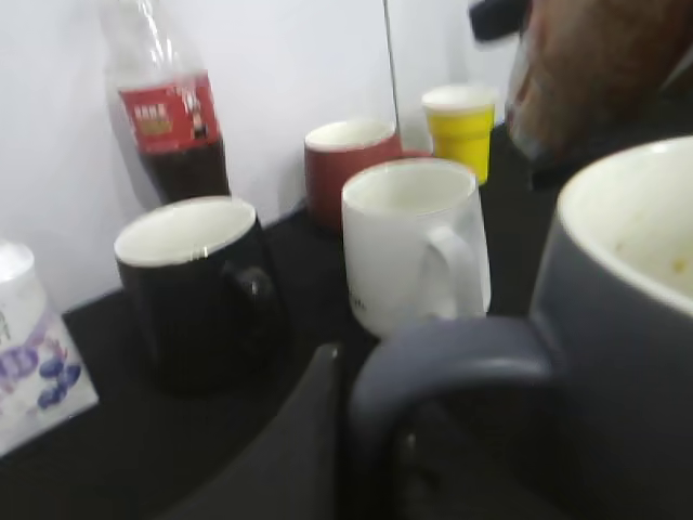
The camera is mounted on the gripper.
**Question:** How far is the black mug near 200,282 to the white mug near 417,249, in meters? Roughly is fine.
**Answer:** Close to 0.12 m.

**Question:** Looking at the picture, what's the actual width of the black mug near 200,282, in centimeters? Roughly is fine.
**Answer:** Close to 8 cm.

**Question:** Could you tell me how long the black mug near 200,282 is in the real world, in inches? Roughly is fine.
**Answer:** About 5 in.

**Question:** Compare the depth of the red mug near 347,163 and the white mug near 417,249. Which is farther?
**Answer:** That would be the red mug.

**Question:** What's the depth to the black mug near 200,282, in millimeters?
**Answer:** That's 277 mm.

